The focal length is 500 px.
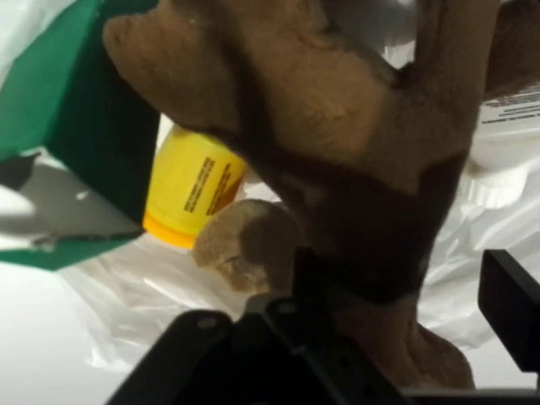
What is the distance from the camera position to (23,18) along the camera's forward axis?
6.29 inches

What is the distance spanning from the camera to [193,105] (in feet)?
0.42

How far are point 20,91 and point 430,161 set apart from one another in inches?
4.40

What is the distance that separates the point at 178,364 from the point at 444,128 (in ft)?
0.26

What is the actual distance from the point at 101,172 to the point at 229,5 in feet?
0.18

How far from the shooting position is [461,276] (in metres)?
0.31

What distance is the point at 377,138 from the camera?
119 mm

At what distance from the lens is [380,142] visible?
0.12 m

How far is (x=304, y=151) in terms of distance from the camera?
0.12 meters

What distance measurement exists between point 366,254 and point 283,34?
0.194 feet

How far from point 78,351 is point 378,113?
39.8 cm

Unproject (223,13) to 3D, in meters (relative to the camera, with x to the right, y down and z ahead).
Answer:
(-0.010, -0.044, 0.118)

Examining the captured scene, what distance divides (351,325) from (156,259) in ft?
0.57

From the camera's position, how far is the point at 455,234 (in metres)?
0.29

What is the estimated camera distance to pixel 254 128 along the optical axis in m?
0.13

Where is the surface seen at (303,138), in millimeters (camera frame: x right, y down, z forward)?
(8, -16, 123)

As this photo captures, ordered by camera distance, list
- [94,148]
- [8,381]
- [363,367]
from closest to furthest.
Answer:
[363,367], [94,148], [8,381]

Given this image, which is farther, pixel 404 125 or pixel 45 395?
pixel 45 395

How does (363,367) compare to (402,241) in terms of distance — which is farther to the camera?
(402,241)

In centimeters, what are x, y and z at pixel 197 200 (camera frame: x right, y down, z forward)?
(-3.2, -0.1, 23.0)

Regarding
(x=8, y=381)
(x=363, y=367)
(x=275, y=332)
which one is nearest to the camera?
(x=363, y=367)

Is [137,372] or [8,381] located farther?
[8,381]

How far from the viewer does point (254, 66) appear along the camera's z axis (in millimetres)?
120
